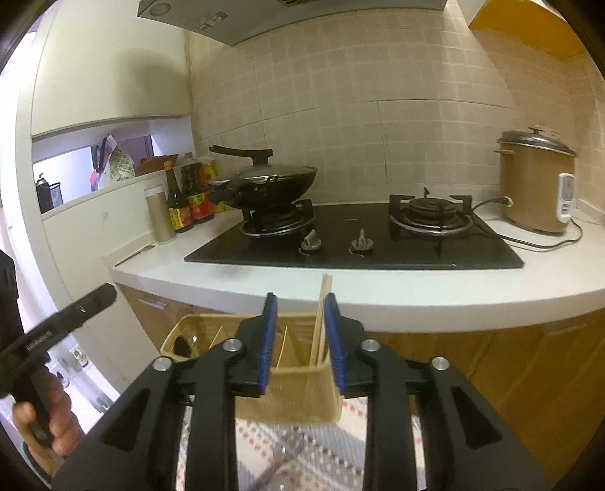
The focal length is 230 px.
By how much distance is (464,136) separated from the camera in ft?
1.961

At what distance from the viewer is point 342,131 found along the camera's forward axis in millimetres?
749

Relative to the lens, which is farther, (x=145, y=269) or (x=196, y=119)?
(x=196, y=119)

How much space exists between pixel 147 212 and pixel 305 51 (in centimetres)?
84.7

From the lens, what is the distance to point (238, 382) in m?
0.061

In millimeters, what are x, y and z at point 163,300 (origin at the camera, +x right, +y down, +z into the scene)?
(-353, 141, 509)

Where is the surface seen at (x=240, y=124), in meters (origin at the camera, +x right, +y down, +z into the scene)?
(-0.256, -0.507, 0.855)

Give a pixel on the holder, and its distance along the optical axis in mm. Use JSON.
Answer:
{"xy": [295, 389], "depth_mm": 190}

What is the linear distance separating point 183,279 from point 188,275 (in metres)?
0.020

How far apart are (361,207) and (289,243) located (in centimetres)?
29.8

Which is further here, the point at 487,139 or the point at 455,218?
the point at 487,139

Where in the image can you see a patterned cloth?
(340, 453)

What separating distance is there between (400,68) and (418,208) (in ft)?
1.761

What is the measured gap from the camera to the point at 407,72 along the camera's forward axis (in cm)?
57.3

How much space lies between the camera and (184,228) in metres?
0.788

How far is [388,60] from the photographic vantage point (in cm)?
57.4

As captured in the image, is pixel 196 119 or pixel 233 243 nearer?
pixel 233 243

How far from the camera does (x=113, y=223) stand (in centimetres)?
59.4

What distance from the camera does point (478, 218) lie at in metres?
0.470
